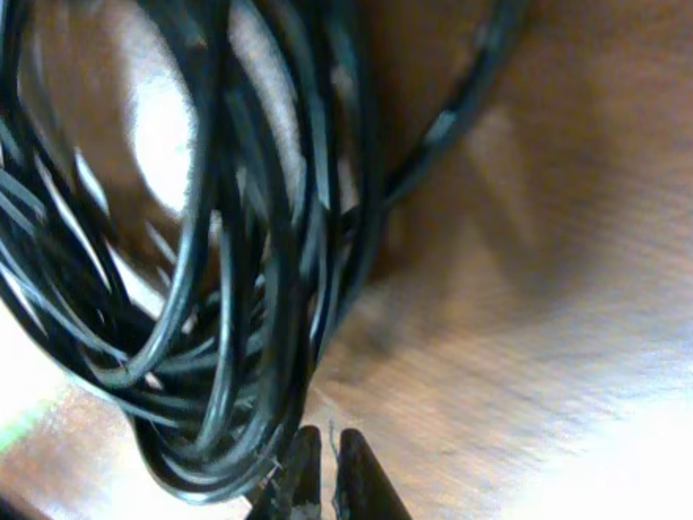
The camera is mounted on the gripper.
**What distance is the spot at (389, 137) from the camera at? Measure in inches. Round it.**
3 inches.

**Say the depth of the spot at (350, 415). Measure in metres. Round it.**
0.11 metres.

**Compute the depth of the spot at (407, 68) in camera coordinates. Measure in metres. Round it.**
0.07 metres.

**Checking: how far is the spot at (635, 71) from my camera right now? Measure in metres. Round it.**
0.06 metres.

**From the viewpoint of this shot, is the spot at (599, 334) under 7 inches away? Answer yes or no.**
Yes.

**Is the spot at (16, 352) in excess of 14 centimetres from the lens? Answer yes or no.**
Yes.

